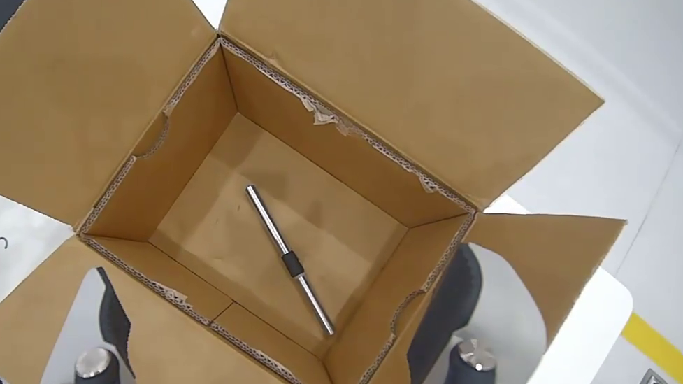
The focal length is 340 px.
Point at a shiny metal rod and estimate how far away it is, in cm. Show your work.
Location: (288, 255)
Edges: (249, 185), (331, 334)
Apparent size = √((331 − 249)² + (334 − 185)²) = 170 px
Physical size ≈ 22.4 cm
Depth = focal length × physical size / apparent size = 340 × 22.4 / 170 = 44.8 cm
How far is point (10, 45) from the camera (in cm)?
21.6
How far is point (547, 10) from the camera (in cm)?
117.5
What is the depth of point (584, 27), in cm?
117.7
